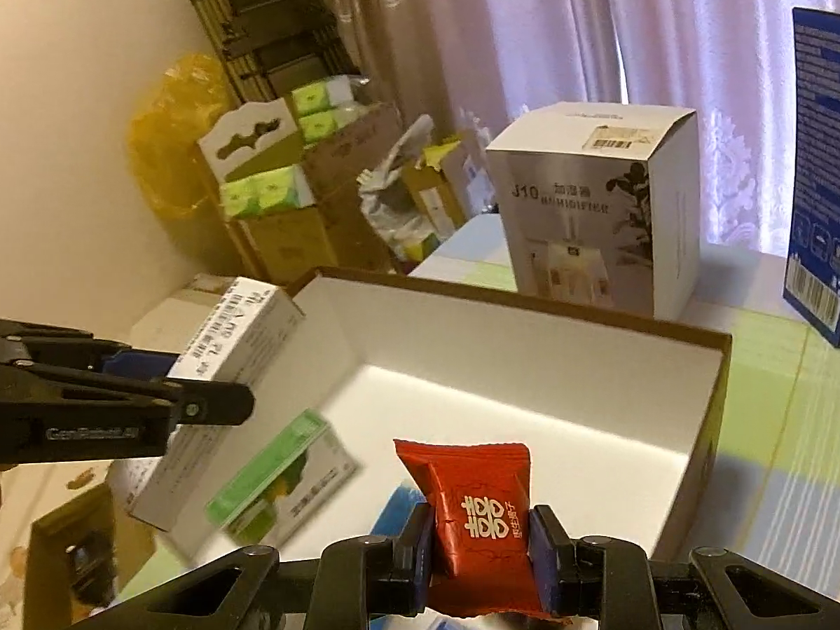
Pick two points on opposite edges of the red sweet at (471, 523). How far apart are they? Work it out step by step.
Real size ≈ 4.6 cm
Endpoints: (462, 446), (482, 614)
Size in the image = √((482 − 462)² + (614 − 446)²) = 169 px
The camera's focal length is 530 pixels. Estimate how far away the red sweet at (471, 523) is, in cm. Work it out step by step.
Distance = focal length × real size / size in the image = 530 × 4.6 / 169 = 14.4 cm
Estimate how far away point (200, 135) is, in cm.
115.3
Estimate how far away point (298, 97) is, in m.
1.221
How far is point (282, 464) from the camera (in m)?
0.357
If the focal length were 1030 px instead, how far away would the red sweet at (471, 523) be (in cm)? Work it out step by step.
Distance = focal length × real size / size in the image = 1030 × 4.6 / 169 = 28.0 cm
